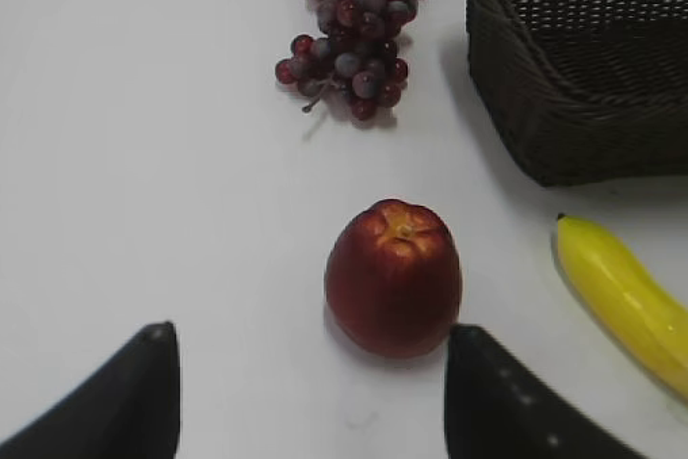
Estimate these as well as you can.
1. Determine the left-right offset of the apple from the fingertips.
Right by 41mm
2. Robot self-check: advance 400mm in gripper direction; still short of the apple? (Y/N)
N
